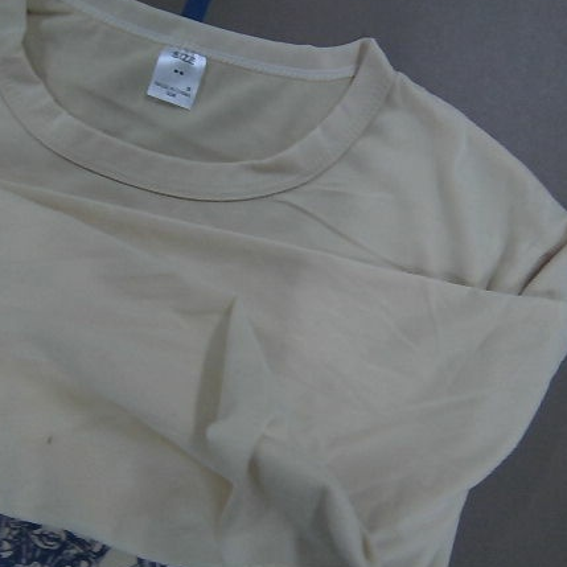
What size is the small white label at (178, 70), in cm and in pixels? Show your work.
Physical span ~ 2.6 cm
Endpoints: (168, 101), (186, 50)
Apparent span = sqrt((186 - 168)**2 + (101 - 50)**2) = 54 px
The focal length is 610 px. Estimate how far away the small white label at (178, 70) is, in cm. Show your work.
Distance = focal length * physical span / apparent span = 610 * 2.6 / 54 = 29.4 cm
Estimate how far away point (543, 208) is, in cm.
31.1
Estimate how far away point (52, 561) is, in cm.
25.5
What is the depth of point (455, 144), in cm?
30.9
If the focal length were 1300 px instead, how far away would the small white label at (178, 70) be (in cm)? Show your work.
Distance = focal length * physical span / apparent span = 1300 * 2.6 / 54 = 62.6 cm
